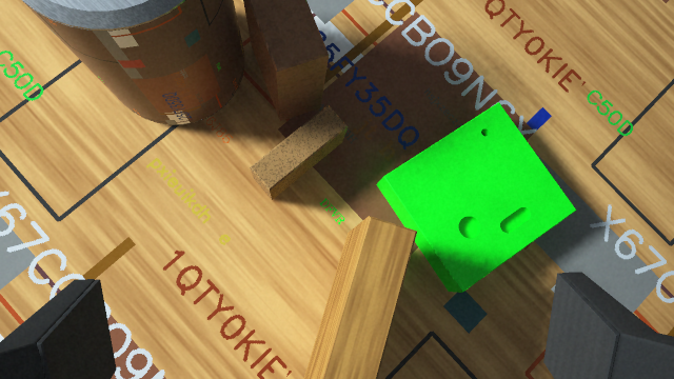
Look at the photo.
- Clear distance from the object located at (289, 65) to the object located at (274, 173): 0.9 cm
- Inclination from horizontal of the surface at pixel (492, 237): 0°
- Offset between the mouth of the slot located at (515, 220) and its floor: 0.3 cm
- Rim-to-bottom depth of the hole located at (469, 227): 0.4 cm
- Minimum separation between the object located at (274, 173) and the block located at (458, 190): 3.0 cm
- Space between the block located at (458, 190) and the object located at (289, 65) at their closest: 5.3 cm
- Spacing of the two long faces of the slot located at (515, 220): 0.7 cm
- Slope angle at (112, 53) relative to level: 90°
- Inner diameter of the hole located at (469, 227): 1.1 cm
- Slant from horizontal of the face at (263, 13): 0°
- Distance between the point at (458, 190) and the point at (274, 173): 9.4 cm
